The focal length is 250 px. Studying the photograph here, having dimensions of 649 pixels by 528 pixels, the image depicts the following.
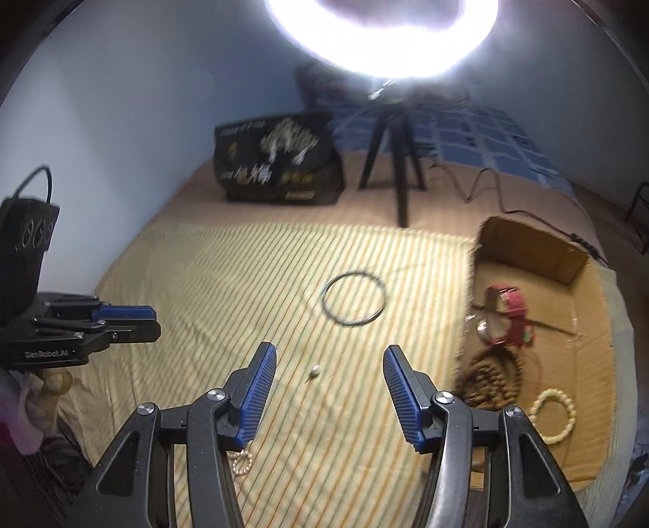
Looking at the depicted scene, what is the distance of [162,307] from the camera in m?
0.30

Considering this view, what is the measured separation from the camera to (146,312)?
161 millimetres

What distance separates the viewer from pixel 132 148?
0.38 metres

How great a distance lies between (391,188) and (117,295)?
536 millimetres

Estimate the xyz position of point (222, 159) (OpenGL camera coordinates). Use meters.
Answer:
(-0.194, 0.226, -0.394)

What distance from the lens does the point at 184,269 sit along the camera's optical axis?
1.128 ft

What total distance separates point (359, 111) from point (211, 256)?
33.50 inches

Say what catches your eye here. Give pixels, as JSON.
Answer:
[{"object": "cardboard box", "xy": [584, 284]}]

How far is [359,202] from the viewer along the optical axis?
0.39m

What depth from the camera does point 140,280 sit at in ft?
1.14

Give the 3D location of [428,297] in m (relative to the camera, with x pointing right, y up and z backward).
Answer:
(0.109, -0.018, -0.252)

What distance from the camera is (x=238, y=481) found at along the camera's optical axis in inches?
6.35

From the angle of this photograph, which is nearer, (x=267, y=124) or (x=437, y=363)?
(x=437, y=363)

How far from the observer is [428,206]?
361mm

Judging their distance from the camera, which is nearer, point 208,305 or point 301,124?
point 208,305

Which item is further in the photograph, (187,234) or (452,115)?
(452,115)

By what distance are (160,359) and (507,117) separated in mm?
1562

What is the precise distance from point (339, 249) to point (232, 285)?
14.6 cm
